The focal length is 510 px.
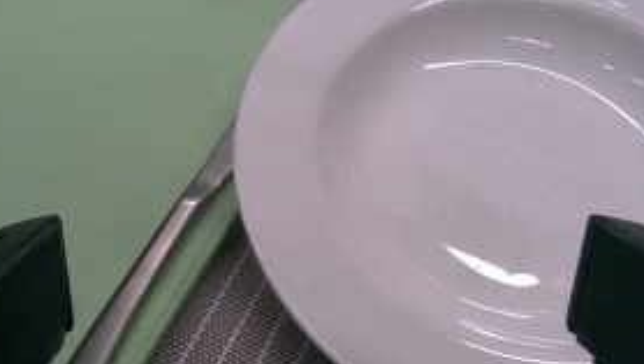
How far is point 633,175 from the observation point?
20.9 cm

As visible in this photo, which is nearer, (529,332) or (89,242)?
(529,332)

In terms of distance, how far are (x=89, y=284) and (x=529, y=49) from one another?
21.2cm

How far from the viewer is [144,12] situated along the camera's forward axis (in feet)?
0.867

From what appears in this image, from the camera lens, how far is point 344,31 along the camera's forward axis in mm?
217

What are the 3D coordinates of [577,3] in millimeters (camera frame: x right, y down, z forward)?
(108, -75, 228)

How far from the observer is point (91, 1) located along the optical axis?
0.268 meters

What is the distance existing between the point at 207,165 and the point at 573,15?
0.554 feet

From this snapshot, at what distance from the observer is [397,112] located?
0.221 m

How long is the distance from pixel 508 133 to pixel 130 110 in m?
0.169

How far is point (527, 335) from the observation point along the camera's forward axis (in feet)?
0.574

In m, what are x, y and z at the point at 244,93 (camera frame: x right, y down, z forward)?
(-0.031, -0.034, 0.196)

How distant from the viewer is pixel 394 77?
226mm

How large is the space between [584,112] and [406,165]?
0.262ft

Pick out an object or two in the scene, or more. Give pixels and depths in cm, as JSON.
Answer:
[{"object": "plate", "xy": [522, 156], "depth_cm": 21.3}, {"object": "metal handle", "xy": [137, 295], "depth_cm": 18.5}]

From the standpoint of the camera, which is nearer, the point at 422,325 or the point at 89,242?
the point at 422,325

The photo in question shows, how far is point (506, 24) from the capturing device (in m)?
0.233
